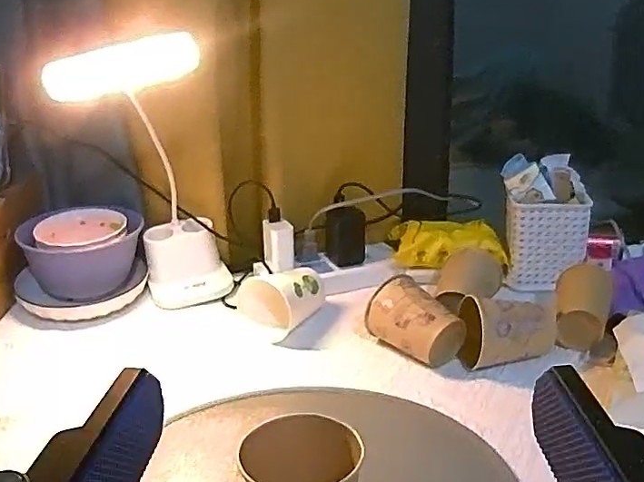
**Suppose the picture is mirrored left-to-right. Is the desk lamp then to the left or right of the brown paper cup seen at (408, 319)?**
right

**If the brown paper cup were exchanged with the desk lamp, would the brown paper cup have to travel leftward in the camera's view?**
yes

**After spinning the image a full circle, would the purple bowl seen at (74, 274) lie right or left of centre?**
left

